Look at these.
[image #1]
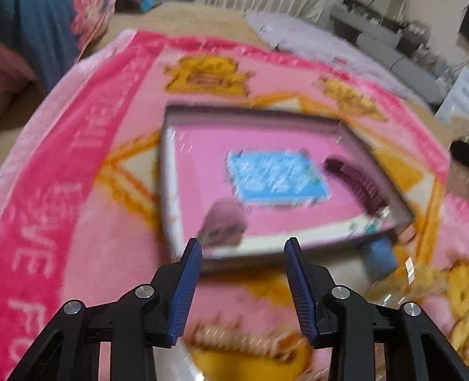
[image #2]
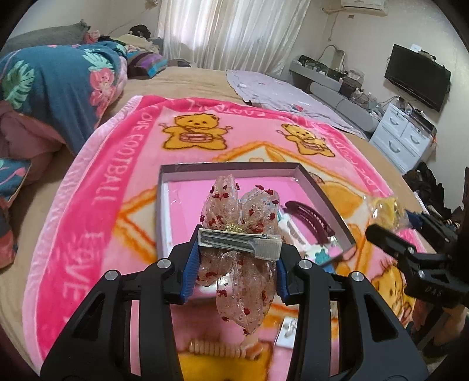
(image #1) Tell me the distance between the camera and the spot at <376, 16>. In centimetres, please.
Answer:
It's 197.0 centimetres away.
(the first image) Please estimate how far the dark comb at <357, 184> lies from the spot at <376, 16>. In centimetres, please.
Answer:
~297.6 centimetres
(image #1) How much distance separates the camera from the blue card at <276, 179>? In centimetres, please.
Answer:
Its depth is about 30.3 centimetres.
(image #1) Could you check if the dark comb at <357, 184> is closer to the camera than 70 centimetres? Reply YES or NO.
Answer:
YES.
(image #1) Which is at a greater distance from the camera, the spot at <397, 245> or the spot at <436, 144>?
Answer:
The spot at <436, 144>.
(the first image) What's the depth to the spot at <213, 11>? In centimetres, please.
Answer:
It's roughly 109.8 centimetres from the lens.
